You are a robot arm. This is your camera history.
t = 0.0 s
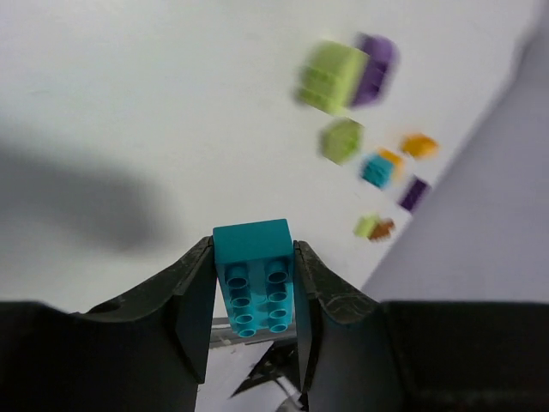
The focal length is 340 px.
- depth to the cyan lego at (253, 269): 13.6 centimeters
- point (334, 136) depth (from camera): 31.5 centimeters
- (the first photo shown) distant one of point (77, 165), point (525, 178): point (525, 178)
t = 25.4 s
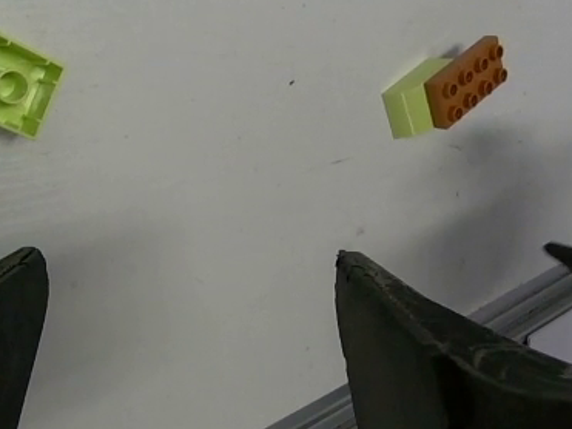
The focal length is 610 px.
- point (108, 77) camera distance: 26.1 centimeters
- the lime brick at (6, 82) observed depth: 21.8 centimeters
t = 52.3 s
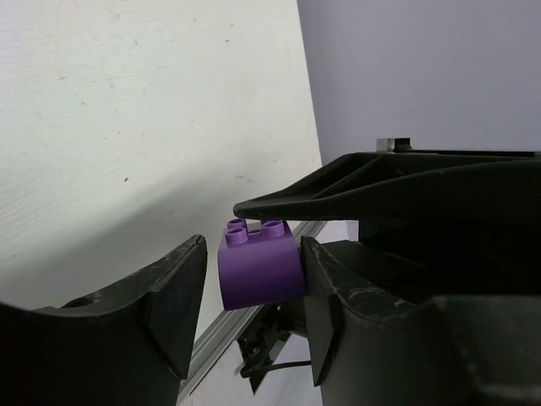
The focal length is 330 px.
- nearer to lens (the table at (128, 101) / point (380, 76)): the table at (128, 101)
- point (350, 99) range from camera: 59.7 centimeters
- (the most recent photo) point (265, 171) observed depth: 47.4 centimeters
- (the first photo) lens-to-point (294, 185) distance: 33.9 centimeters
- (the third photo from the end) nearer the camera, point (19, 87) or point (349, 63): point (19, 87)
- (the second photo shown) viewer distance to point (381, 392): 11.0 centimeters
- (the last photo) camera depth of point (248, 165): 43.9 centimeters
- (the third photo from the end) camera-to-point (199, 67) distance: 19.3 centimeters
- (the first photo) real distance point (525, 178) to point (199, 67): 84.0 centimeters
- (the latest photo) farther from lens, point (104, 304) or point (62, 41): point (62, 41)
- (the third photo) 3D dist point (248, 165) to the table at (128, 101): 18.3 centimeters
